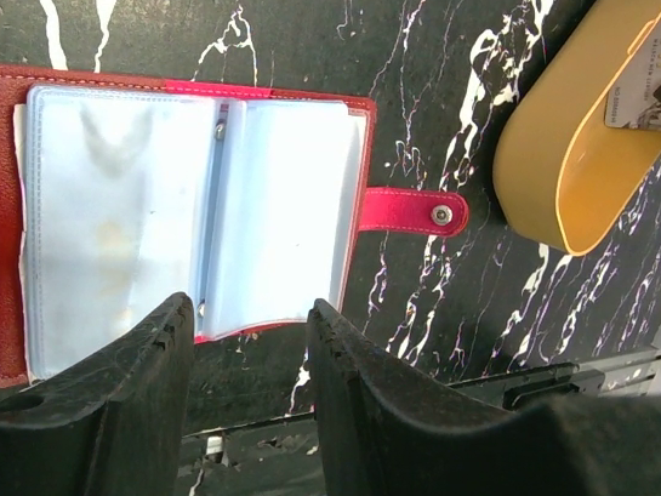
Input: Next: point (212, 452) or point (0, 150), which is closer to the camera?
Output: The nearer one is point (0, 150).
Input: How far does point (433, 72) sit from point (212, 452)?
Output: Approximately 21.2 cm.
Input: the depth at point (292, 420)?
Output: Somewhere near 28.0 cm.
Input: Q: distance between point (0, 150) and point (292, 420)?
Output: I'd say 19.9 cm.
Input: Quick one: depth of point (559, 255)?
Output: 42.9 cm, roughly.
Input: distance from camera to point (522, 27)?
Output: Looks like 29.4 cm.
